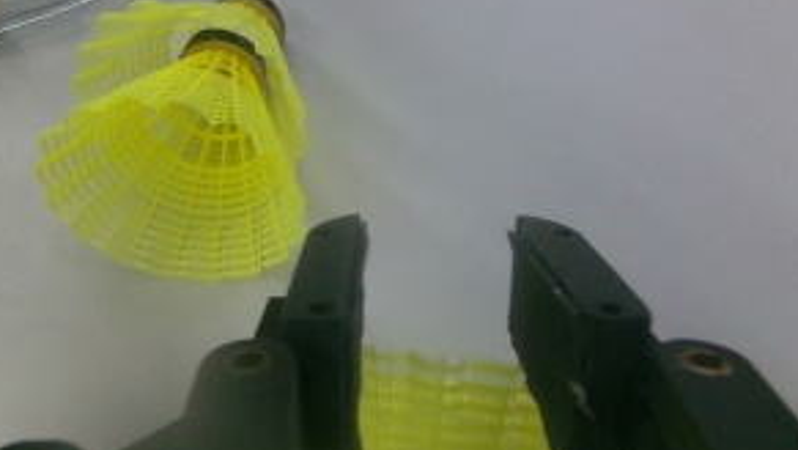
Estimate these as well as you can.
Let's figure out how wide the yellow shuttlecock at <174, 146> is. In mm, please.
63 mm wide.

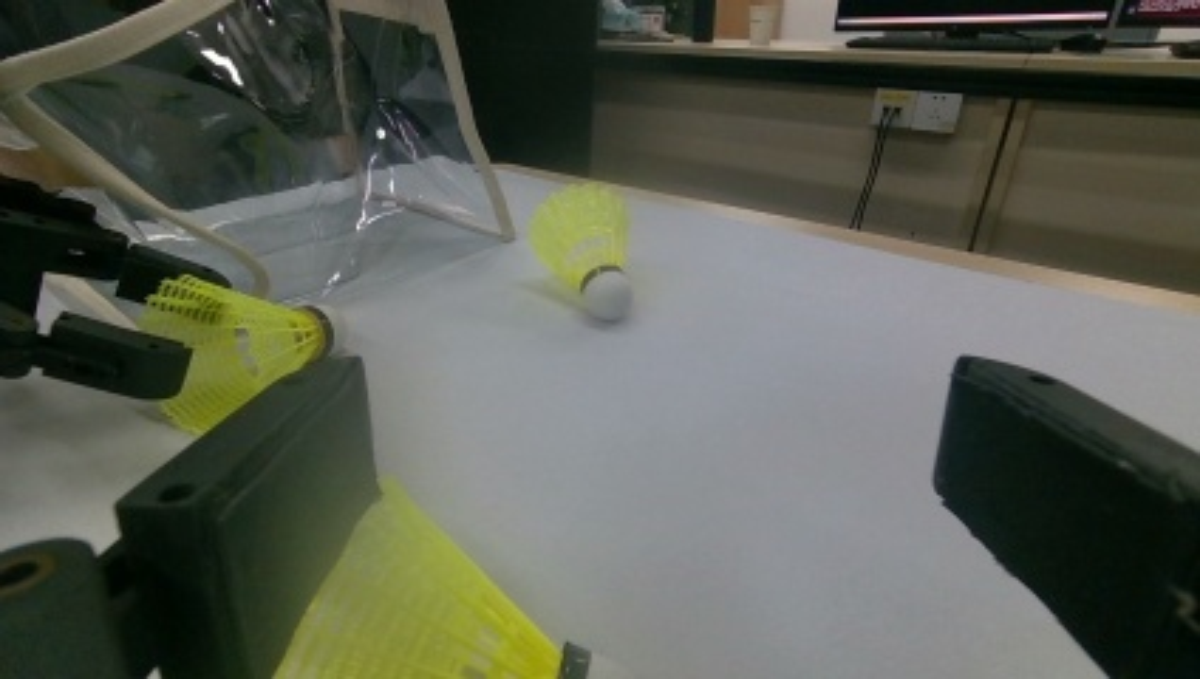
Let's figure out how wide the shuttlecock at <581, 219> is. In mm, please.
51 mm wide.

